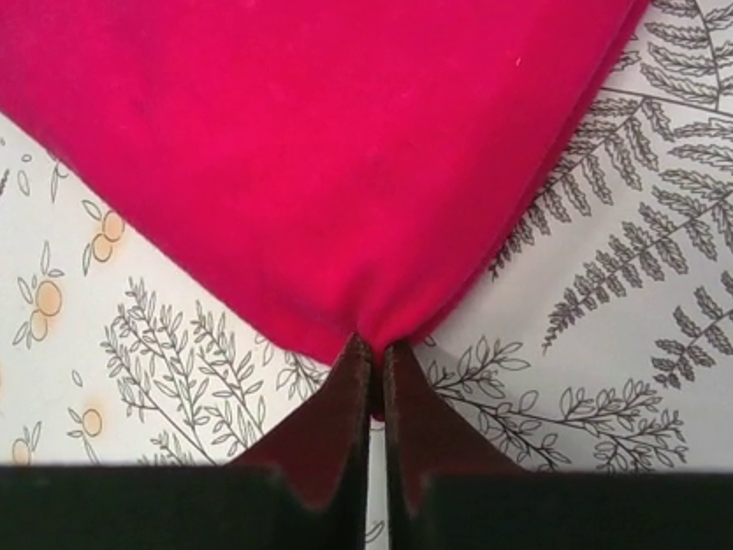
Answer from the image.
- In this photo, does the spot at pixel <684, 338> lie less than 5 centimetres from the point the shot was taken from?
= No
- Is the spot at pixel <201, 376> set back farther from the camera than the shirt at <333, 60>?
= Yes
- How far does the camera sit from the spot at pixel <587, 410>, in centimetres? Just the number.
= 13.2
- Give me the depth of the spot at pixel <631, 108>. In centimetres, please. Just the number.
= 12.9
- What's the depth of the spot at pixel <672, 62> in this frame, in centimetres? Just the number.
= 12.6
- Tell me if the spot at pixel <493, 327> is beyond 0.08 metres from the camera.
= Yes
